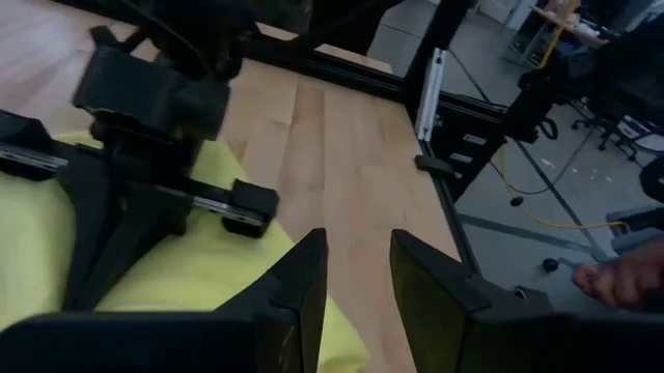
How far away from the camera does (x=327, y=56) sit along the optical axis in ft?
1.91

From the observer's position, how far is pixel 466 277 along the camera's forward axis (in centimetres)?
7.3

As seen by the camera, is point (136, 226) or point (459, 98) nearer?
point (136, 226)

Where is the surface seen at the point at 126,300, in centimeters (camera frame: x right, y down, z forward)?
(-13.0, 7.0, 20.8)

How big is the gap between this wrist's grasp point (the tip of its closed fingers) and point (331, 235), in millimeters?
212

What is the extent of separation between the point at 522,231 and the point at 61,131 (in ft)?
6.88

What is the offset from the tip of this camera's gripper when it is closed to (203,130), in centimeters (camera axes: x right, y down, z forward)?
(-8.6, -5.4, 8.5)

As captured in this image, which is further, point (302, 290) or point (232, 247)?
point (232, 247)

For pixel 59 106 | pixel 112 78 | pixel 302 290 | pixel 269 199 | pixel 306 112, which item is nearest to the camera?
pixel 302 290

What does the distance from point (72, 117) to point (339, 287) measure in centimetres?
30.9

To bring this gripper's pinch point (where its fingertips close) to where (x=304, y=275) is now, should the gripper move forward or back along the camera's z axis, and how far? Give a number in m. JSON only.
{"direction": "back", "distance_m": 0.036}

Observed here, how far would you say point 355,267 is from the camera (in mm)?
301

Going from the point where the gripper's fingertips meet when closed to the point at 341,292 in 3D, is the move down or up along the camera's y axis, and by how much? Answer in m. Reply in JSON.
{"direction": "down", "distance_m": 0.066}

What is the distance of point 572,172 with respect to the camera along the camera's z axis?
8.976 ft

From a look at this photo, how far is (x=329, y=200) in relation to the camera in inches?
14.04

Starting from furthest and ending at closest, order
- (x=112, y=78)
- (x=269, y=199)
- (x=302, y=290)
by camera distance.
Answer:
(x=269, y=199)
(x=112, y=78)
(x=302, y=290)

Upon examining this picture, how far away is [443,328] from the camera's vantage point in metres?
0.07

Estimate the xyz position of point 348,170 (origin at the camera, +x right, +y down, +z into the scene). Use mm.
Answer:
(16, -23, 408)

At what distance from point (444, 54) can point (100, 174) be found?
0.51 metres

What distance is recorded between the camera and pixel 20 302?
7.44 inches

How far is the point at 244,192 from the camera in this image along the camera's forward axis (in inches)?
8.75

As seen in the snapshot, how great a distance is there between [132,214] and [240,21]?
0.463 feet

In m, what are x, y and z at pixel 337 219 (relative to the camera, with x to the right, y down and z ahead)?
(0.003, 0.030, 0.339)

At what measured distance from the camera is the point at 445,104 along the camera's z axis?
0.61 meters

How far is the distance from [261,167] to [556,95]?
54.4 centimetres

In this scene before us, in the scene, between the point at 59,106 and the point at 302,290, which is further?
the point at 59,106

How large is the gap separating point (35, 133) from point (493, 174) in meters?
2.47
